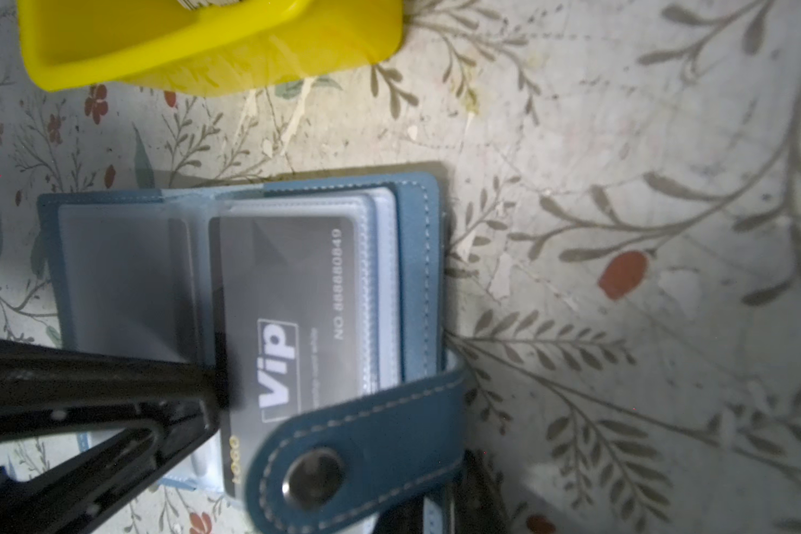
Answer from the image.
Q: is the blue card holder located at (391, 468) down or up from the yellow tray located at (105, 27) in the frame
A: down
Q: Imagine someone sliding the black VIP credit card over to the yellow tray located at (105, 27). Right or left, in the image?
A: left
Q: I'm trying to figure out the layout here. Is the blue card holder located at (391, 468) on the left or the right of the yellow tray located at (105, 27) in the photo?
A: right
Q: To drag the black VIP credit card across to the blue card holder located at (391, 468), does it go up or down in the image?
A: down
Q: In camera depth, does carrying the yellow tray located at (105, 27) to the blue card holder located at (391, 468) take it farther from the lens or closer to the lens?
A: closer
